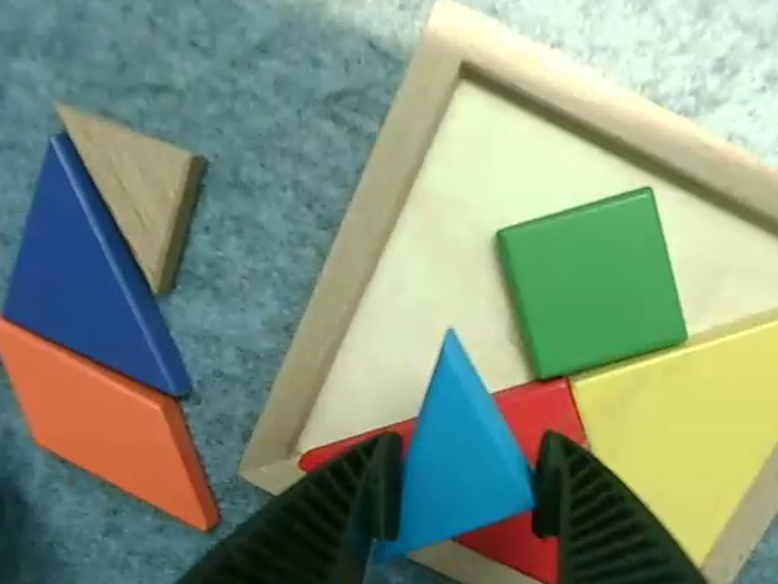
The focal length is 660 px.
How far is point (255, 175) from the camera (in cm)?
15.5
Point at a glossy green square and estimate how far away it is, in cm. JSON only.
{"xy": [590, 281], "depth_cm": 14.2}
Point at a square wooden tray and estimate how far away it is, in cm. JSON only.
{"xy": [379, 198], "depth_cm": 14.5}
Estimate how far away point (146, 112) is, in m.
0.153
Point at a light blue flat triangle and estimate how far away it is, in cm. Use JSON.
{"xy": [455, 433], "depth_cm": 11.1}
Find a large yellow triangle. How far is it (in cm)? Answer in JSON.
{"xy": [711, 418], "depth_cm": 14.9}
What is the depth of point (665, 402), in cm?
14.9
